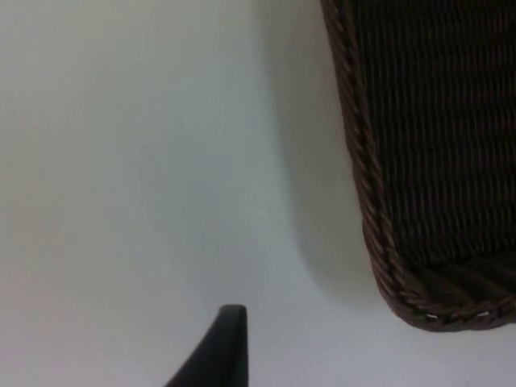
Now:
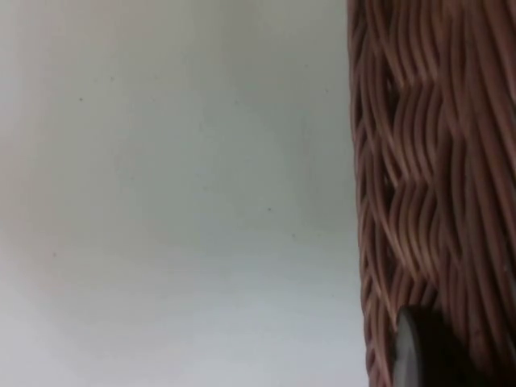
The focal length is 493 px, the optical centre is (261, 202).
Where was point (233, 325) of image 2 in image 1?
hidden
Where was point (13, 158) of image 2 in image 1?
[262, 158]
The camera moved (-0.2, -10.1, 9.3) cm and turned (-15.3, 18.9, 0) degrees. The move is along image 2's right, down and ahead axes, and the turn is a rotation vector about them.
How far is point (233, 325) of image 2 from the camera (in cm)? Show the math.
Match in image 1: hidden, so can't triangulate
Depth by eye ≈ 26.7 cm
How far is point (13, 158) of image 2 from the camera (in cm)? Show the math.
Match in image 1: (262, 158)
Lens distortion: small
Without the rotation = (262, 158) rotated by (15.3, -18.9, 0) degrees = (87, 10)
Disparity in y = 10 - 158 = -148 px
Pixels from centre = 10 - 202 = -192 px
Depth = (focal length · move down - pixels from centre · move ahead) / disparity = (493 · (-10.1) - (-192) · 9.3) / (-148) = (-4979.3 - (-1785.6)) / (-148) = -3193.7 / (-148) = 21.6 cm
